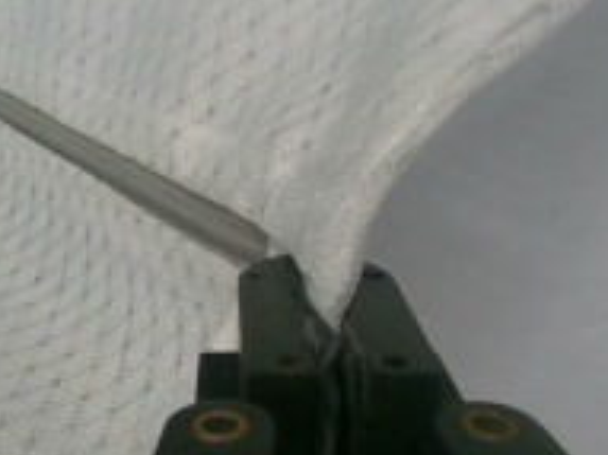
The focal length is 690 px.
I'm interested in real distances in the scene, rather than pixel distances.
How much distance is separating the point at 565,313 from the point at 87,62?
146 millimetres

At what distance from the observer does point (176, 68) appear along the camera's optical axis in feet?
0.609

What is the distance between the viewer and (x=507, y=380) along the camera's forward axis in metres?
0.148

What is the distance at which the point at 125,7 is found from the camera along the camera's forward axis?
19.9cm

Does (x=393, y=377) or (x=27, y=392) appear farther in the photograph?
(x=27, y=392)

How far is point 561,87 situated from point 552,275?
0.161 ft

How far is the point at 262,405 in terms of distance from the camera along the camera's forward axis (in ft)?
0.254

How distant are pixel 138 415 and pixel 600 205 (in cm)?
11.5

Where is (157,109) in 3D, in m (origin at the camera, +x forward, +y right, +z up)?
(0.186, -0.040, 0.031)

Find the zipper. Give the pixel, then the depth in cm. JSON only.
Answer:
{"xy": [23, 125], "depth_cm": 21.7}

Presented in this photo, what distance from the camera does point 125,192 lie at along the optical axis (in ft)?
0.629

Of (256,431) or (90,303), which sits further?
(90,303)

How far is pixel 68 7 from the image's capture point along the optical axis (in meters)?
0.212

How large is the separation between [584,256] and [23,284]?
14.6 centimetres

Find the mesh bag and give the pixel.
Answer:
(52, 291)

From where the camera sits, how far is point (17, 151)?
0.217 meters

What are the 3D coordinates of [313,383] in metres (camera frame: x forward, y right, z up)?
(0.078, 0.001, -0.018)

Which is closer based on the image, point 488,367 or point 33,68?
point 488,367

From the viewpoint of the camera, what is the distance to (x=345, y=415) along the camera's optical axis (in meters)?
0.082
